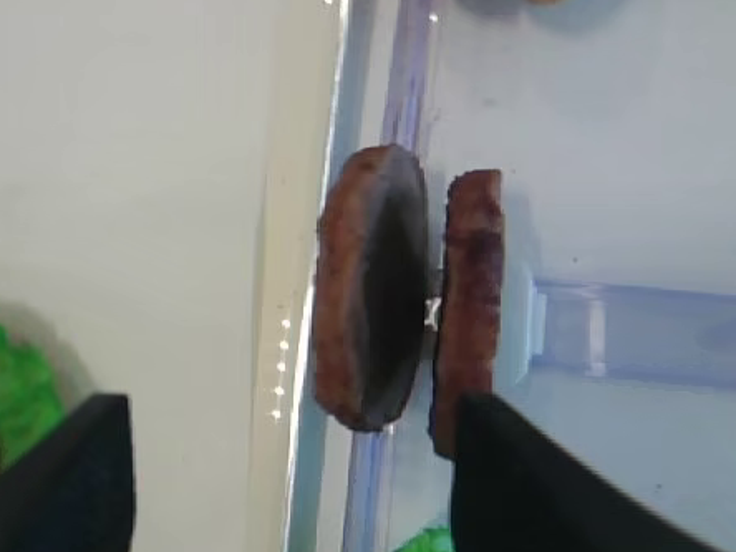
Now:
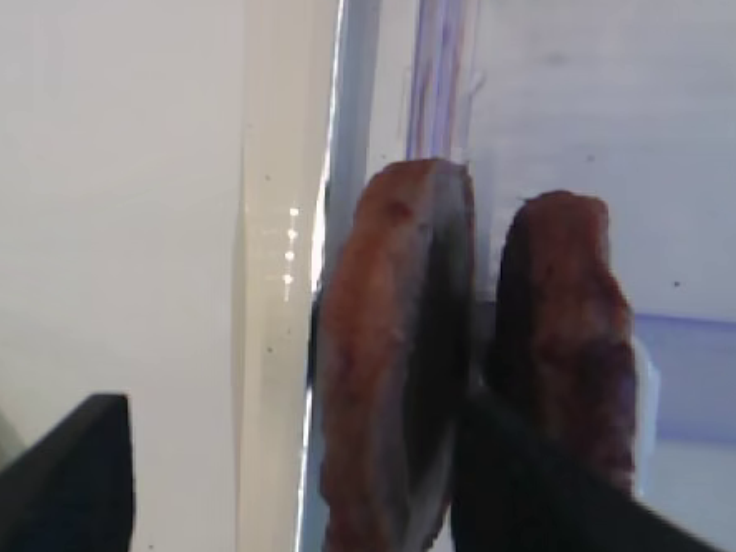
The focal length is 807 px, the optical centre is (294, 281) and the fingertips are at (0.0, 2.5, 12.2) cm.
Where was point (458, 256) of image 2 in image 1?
[412, 219]
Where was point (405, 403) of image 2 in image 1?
[367, 281]
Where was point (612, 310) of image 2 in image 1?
[492, 217]
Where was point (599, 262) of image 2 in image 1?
[489, 195]
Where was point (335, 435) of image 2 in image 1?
[321, 299]
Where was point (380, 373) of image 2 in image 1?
[351, 254]
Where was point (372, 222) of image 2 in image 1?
[350, 174]
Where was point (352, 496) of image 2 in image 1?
[331, 341]
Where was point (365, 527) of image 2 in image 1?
[338, 362]
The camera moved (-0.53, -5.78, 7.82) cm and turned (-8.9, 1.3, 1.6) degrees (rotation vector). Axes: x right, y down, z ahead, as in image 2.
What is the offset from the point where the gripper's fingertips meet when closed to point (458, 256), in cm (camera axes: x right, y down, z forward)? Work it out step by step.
Same point in image 1: (412, 219)
Lens distortion: small
Without the rotation = (412, 219) rotated by (8.9, -1.3, -1.6) degrees = (392, 88)
Shift in y = 88 - 256 = -168 px
Pixels from centre = 88 - 281 = -193 px
Depth = (focal length × move down - pixels from centre × move ahead) / shift = (807 × (-5.78) - (-193) × 7.82) / (-168) = (-4664.46 - (-1509.26)) / (-168) = -3155.2 / (-168) = 18.8 cm
Right of the camera = (x - centre x) × depth / focal length = (458 - 294) × 18.8 / 807 = 3.8 cm
Down from the camera = (y - centre y) × depth / focal length = (256 - 281) × 18.8 / 807 = -0.6 cm
Offset = (right, down, depth) - fingertips = (3.8, -0.6, 18.8) - (0.0, 2.5, 12.2) = (3.8, -3.1, 6.6) cm
Is that point where the fingertips would close? no
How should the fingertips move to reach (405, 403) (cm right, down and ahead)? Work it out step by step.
Same point in image 1: (367, 281)
Lens distortion: small
Without the rotation = (367, 281) rotated by (8.9, -1.3, -1.6) degrees = (348, 153)
Shift in y = 153 - 403 = -250 px
Pixels from centre = 153 - 281 = -128 px
Depth = (focal length × move down - pixels from centre × move ahead) / shift = (807 × (-5.78) - (-128) × 7.82) / (-250) = (-4664.46 - (-1000.96)) / (-250) = -3663.5 / (-250) = 14.7 cm
Right of the camera = (x - centre x) × depth / focal length = (405 - 294) × 14.7 / 807 = 2.0 cm
Down from the camera = (y - centre y) × depth / focal length = (403 - 281) × 14.7 / 807 = 2.2 cm
Offset = (right, down, depth) - fingertips = (2.0, 2.2, 14.7) - (0.0, 2.5, 12.2) = (2.0, -0.3, 2.5) cm
Is that point where the fingertips would close? no
